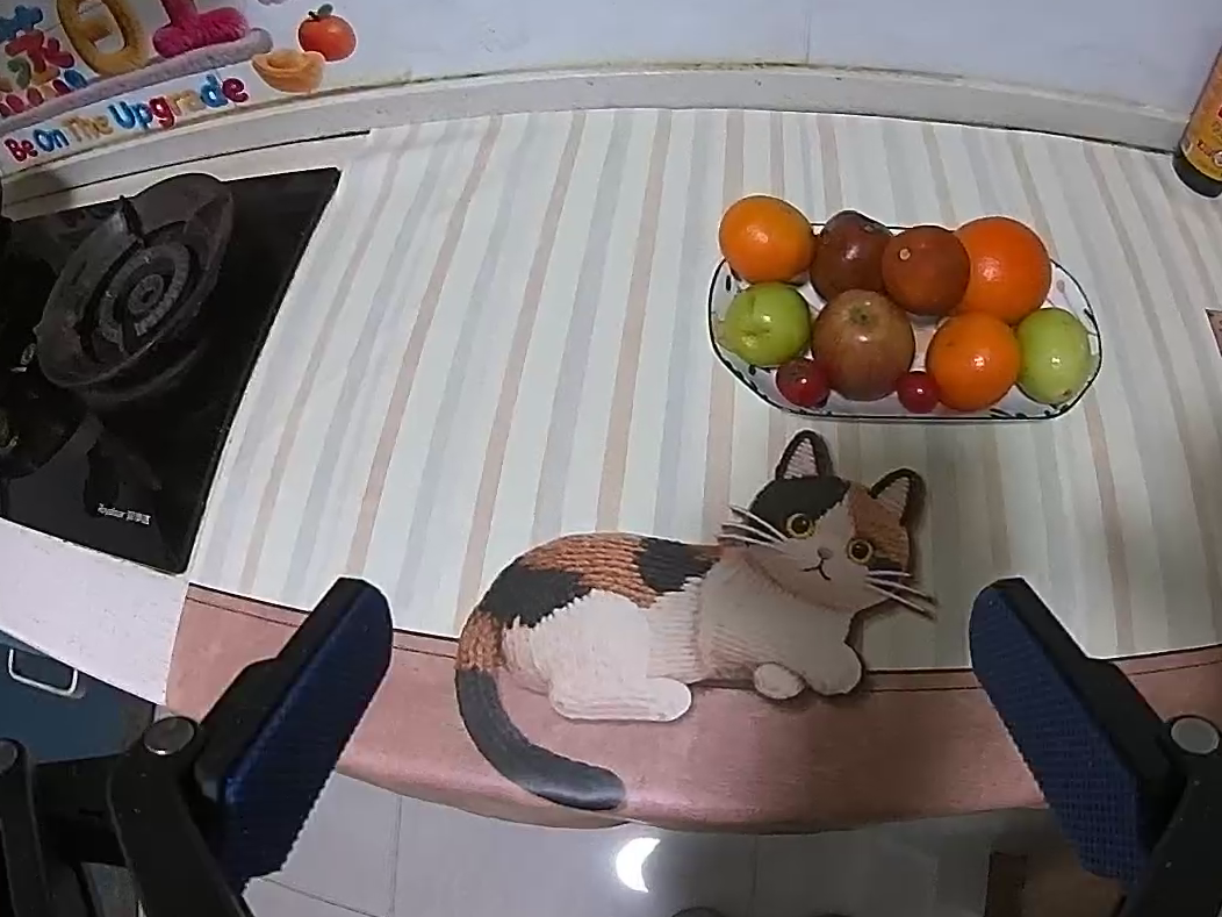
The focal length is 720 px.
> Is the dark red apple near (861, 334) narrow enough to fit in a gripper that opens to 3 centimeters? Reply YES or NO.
NO.
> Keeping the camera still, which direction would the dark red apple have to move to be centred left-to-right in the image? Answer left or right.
Left.
